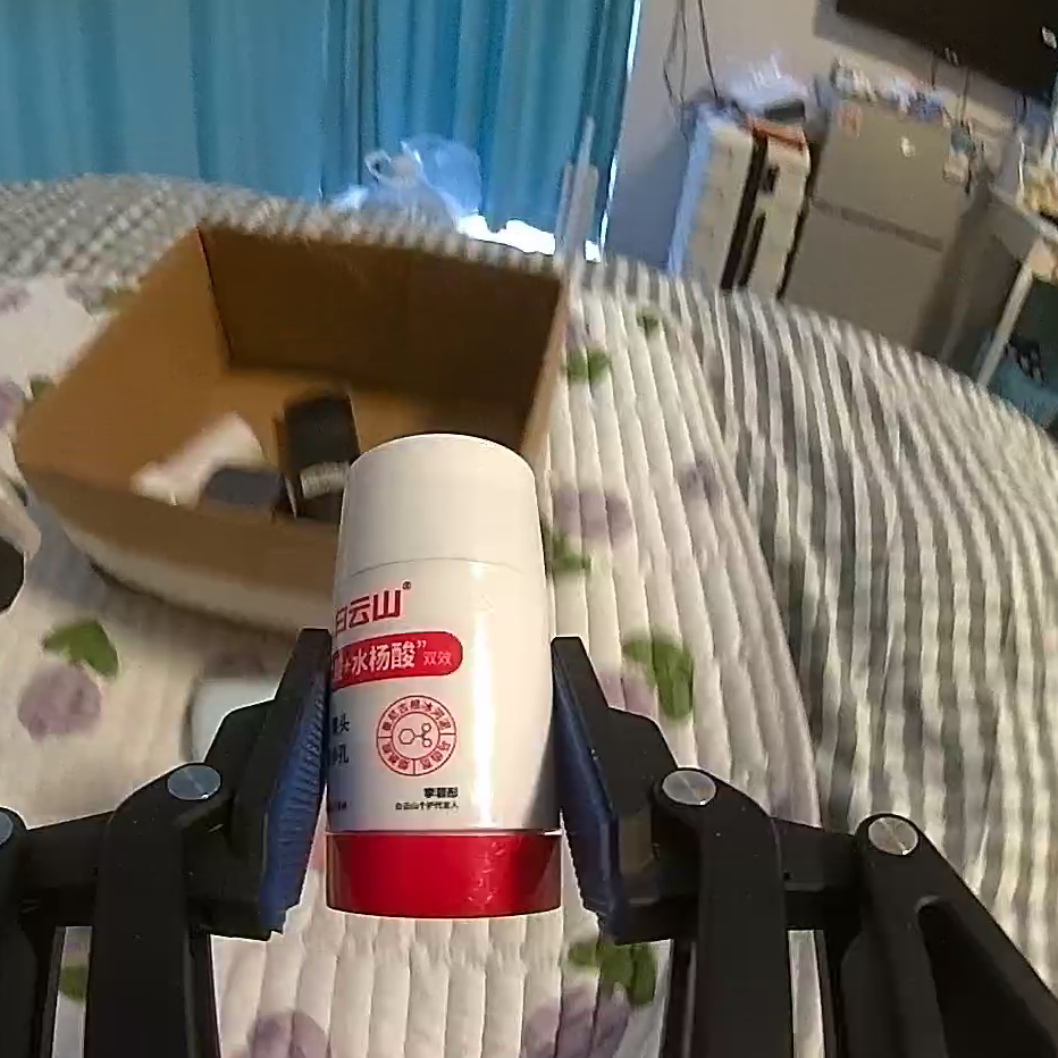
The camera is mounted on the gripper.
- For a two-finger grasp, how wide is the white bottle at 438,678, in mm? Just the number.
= 33
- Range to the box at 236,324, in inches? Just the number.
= 16.9
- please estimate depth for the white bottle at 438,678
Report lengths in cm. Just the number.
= 9.5
